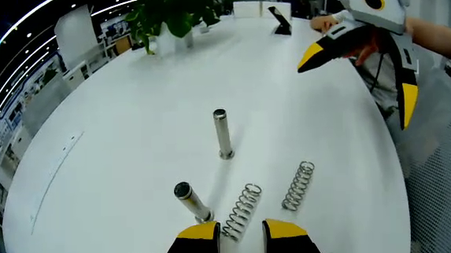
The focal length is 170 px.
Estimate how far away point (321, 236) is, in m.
0.122
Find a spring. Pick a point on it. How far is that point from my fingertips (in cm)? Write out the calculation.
Where the fingertips would meet: pixel (244, 223), depth ≈ 11.6 cm
Spring: pixel (234, 228), depth ≈ 13.5 cm
Ahead = object depth - fingertip depth = 13.5 - 11.6 = 1.9 cm
Right of the fingertips ≈ -0.8 cm
Down from the fingertips ≈ 1.5 cm
Total distance = √(ahead² + right² + down²) = √(1.9² + (-0.8)² + 1.5²) = 2.5 cm
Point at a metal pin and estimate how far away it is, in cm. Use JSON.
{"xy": [219, 115], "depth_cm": 14.4}
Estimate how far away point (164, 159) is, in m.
0.189
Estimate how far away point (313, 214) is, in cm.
13.6
